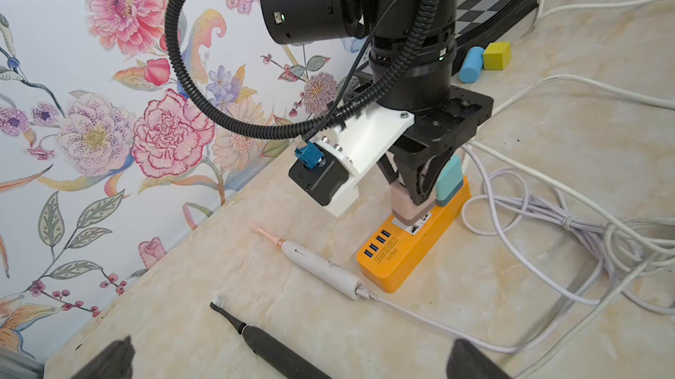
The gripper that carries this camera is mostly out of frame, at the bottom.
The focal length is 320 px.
the orange power strip at (393, 250) L-R distance from jaws (centimeters; positive means right) = +11.3
gripper tip distance to the black toothbrush at (291, 365) (centimeters) = 27.5
fingertips to the orange power strip at (393, 250) along approach axis (centimeters) = 22.4
